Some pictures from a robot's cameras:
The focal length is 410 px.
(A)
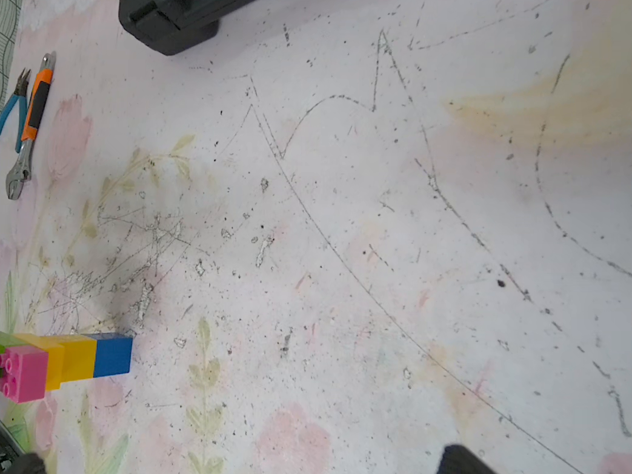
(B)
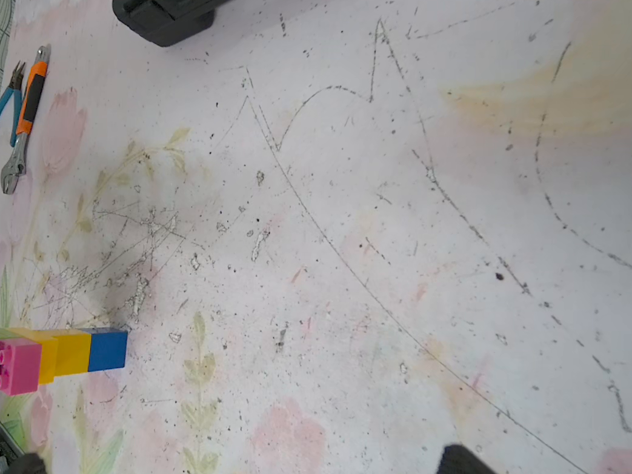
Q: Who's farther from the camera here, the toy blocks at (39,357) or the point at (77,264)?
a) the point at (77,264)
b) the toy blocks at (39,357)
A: a
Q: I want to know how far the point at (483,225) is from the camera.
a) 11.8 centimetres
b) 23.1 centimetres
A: b
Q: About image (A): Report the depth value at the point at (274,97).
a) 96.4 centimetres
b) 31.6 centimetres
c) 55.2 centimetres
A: b
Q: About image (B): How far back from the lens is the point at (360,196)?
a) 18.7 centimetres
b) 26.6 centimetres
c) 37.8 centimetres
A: b
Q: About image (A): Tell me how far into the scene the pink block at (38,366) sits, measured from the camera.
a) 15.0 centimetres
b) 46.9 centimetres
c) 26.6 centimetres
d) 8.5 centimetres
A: c
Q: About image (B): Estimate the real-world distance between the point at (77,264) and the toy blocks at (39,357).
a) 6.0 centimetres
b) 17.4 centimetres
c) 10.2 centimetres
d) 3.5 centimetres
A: b
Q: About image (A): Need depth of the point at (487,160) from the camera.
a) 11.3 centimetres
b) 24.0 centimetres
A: b
